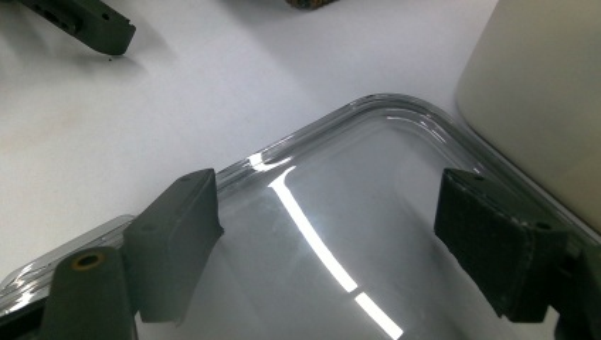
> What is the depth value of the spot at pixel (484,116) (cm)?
About 12 centimetres.
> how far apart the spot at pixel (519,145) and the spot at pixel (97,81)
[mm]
About 185 millimetres.
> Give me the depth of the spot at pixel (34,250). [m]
About 0.11 metres.
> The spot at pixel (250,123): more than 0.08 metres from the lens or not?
Yes.
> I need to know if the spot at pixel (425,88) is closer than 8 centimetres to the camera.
No.
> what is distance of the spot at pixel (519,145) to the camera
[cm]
About 11 centimetres.
